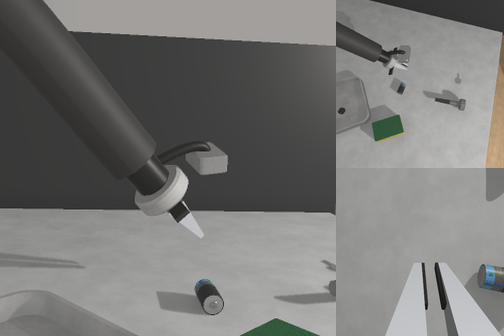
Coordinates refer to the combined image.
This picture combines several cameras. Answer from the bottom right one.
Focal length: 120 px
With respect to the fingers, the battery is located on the right.
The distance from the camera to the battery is 12 centimetres.
